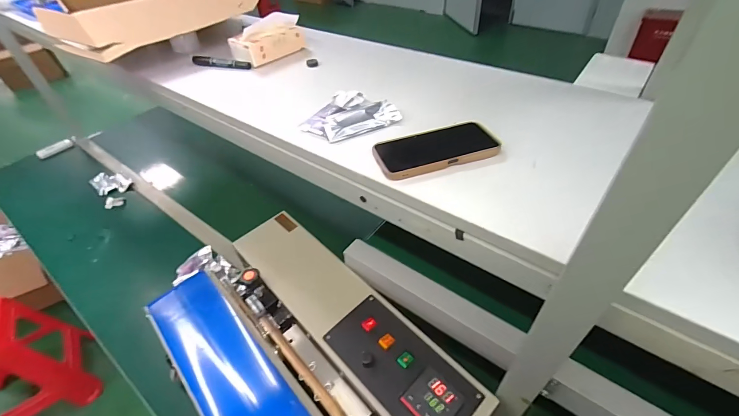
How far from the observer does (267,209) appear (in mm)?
1262

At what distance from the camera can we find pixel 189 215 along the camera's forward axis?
115.7 cm

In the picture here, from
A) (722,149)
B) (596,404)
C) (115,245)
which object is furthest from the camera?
(115,245)

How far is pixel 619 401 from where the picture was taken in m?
0.436

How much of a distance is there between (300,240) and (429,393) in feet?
1.229

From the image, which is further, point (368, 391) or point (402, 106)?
point (402, 106)

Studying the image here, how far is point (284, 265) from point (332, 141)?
293 millimetres

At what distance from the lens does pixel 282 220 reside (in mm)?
756

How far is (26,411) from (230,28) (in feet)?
5.375

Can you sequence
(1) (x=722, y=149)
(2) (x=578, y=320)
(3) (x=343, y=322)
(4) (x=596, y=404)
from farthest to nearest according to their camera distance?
(3) (x=343, y=322), (4) (x=596, y=404), (2) (x=578, y=320), (1) (x=722, y=149)

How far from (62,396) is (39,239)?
0.742 m

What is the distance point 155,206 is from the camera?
47.03 inches

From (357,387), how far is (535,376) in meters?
0.247

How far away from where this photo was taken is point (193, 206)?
1315 mm

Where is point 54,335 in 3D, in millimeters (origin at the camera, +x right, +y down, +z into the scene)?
(-1346, 546, 1486)

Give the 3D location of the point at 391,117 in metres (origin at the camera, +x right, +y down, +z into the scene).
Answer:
(0.034, -0.139, 0.533)

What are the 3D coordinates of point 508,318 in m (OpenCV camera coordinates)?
(0.199, 0.158, 0.499)

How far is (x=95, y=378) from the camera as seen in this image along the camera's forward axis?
1469mm

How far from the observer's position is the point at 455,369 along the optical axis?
512 millimetres

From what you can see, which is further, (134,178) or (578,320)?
(134,178)

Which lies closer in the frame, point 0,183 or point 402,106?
point 402,106

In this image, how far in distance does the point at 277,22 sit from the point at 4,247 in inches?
74.32

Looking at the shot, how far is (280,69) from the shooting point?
2.346 ft
